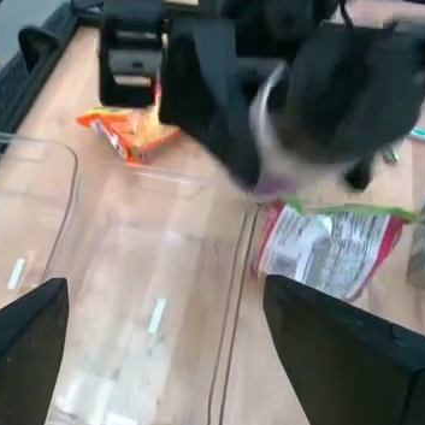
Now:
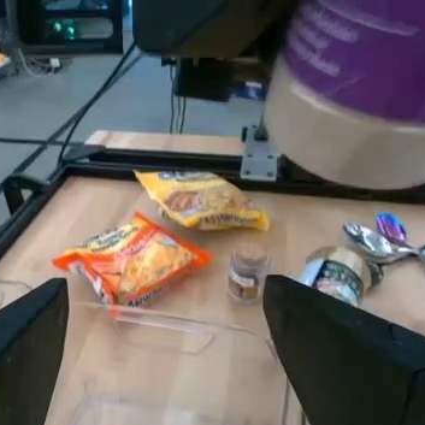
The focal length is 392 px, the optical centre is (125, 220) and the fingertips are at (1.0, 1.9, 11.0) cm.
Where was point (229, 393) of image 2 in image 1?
[208, 222]
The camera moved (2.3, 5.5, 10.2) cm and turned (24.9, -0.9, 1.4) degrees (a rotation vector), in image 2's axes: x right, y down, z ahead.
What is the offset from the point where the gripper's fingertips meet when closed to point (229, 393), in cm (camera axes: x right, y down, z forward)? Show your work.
In image 1: (208, 222)
Lens distortion: small
Corrected for the turn = (208, 222) rotated by (-24.9, 0.9, -1.4) degrees = (226, 402)
Disparity in y = 402 − 393 = 9 px, too small to triangulate
Depth ≈ 33.3 cm
Right of the camera = (x − centre x) × depth ÷ focal length = (229 − 125) × 33.3 ÷ 392 = 8.8 cm
Down from the camera = (y − centre y) × depth ÷ focal length = (393 − 220) × 33.3 ÷ 392 = 14.7 cm
From the fingertips = (right, down, depth) − fingertips = (8.8, 14.7, 33.3) − (1.0, 1.9, 11.0) = (7.8, 12.8, 22.3) cm
Is that point where the fingertips would close? no
